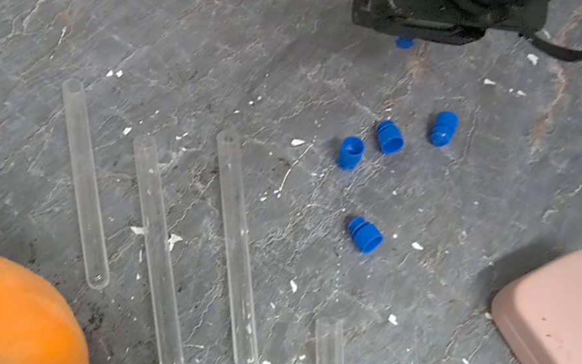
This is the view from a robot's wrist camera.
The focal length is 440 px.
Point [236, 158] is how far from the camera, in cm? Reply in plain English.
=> The depth is 31.1 centimetres.
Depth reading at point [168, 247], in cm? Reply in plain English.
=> Close to 27.1 centimetres.
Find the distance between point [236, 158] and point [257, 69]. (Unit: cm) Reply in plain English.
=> I'd say 8.1 centimetres.
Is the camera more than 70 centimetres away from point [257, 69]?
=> no
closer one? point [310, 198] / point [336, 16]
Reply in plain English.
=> Point [310, 198] sits closer.
